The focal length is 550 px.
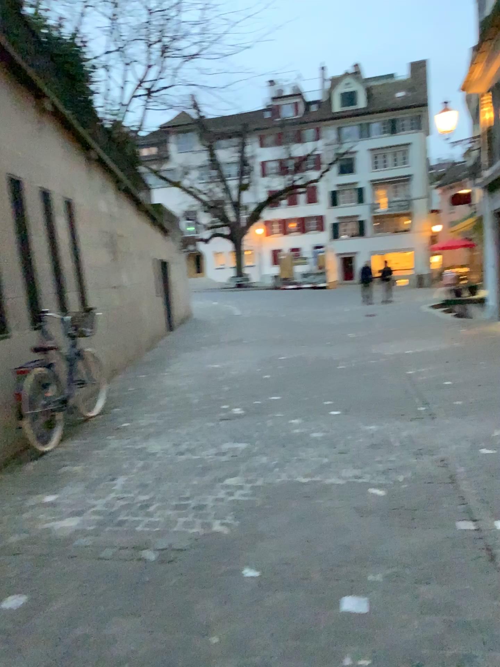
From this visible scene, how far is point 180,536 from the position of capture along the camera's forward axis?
9.73 feet

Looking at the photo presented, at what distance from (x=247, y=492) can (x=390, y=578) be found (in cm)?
122

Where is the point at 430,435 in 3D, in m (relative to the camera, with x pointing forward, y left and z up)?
(4.55, -1.49, -0.90)

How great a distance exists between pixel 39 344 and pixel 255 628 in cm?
339

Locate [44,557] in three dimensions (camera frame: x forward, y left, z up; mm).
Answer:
(2773, 1026, -1160)

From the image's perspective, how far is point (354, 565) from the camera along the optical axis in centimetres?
262

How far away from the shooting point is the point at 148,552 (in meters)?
2.81

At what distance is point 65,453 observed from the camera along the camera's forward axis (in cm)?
444

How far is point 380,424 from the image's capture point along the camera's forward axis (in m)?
4.86

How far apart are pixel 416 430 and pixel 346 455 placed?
2.88 ft

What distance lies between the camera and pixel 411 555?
270 cm

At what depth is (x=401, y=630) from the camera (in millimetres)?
2145

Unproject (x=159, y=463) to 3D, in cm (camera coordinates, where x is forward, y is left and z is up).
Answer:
(411, 67, -102)

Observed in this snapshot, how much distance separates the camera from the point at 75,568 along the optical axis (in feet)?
8.75

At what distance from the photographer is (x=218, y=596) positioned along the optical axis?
2402mm

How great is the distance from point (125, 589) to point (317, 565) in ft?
2.94
